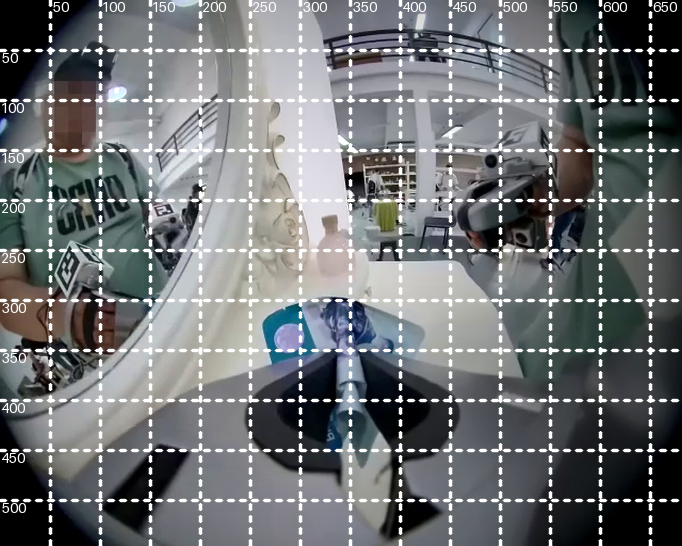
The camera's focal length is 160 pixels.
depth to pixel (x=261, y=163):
18.5 centimetres
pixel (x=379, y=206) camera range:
338.5 centimetres
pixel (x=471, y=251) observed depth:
203.4 centimetres
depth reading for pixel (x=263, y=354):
18.0 centimetres
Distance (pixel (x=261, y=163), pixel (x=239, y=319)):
21.1 centimetres
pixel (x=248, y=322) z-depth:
19.4 centimetres
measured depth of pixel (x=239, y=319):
17.8 centimetres
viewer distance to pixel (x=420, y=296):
35.0 centimetres
